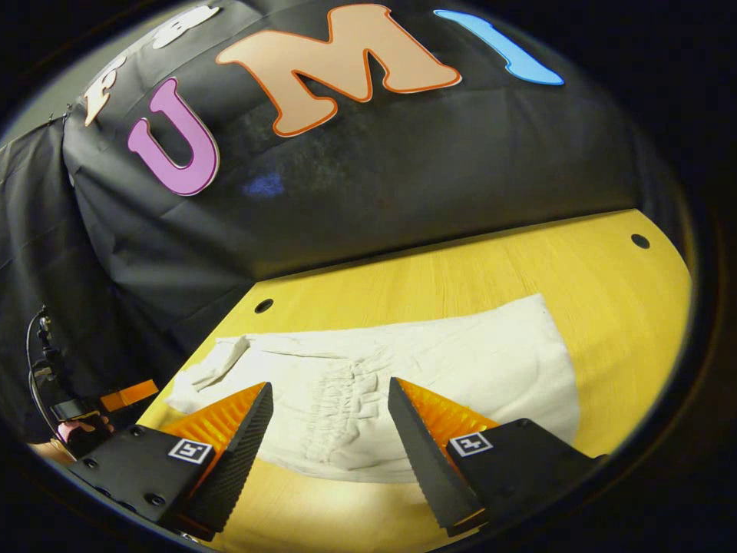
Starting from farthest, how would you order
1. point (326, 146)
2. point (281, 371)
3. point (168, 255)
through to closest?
point (168, 255) > point (326, 146) > point (281, 371)

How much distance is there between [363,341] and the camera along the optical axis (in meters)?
0.333

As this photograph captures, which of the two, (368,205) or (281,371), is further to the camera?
(368,205)

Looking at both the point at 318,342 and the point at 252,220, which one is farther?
the point at 252,220

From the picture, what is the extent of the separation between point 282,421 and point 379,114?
0.523 meters

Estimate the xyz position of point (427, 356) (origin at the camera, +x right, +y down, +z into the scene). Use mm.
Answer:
(71, 103, 266)

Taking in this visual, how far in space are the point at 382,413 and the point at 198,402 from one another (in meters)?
0.316

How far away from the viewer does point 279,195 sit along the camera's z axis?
0.442 meters

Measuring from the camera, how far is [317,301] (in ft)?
1.618

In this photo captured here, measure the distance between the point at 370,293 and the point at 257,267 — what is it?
1.045ft

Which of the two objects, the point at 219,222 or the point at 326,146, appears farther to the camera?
the point at 219,222

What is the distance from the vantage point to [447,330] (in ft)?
0.958

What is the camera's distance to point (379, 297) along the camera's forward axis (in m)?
0.438

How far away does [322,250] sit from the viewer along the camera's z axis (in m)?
0.536

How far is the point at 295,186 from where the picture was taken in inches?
16.90

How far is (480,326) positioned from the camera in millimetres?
275

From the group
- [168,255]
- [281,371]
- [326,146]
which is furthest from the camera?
[168,255]

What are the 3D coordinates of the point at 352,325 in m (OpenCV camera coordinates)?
(-0.024, 0.090, 0.396)

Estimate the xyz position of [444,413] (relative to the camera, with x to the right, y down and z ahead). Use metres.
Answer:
(0.042, 0.077, 0.103)

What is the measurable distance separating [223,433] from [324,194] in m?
0.448

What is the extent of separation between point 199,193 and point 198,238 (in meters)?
0.149

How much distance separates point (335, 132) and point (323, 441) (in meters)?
0.495

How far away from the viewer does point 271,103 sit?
30.8cm
